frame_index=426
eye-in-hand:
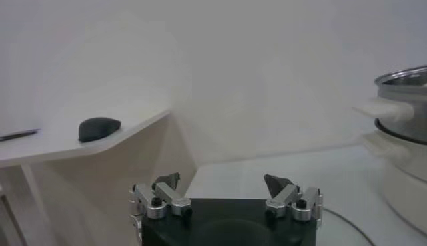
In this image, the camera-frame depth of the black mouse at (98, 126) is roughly 441 mm.
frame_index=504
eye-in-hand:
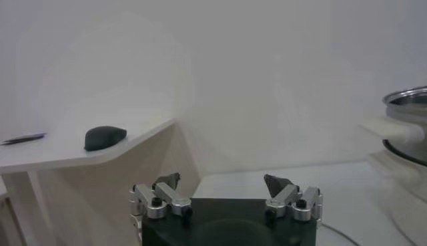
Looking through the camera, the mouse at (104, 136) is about 443 mm away.
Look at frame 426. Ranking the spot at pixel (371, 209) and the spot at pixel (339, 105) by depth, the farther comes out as the spot at pixel (339, 105).
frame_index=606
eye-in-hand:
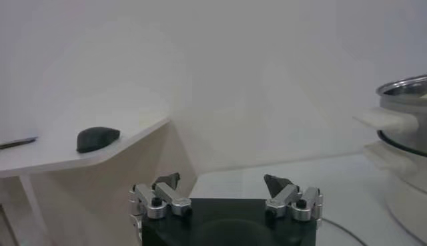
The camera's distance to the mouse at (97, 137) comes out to 433 mm.
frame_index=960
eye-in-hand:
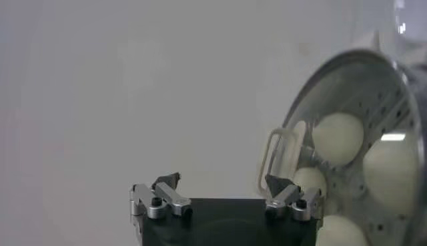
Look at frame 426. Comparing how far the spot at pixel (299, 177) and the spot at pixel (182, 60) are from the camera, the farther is the spot at pixel (182, 60).
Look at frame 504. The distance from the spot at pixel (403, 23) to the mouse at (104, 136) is 744 mm.
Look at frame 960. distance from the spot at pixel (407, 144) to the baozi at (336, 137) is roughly 115 mm
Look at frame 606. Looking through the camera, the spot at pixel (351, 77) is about 585 mm away.
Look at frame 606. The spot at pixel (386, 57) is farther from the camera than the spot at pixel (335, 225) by 168 mm.
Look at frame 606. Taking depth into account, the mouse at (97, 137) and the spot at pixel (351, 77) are 637 mm apart.
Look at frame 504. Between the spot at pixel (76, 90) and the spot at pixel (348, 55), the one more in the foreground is the spot at pixel (348, 55).
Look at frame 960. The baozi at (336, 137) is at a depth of 304 mm.
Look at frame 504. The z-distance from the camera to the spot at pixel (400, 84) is 564 mm.
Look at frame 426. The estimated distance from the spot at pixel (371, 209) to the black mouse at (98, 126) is 537 mm.
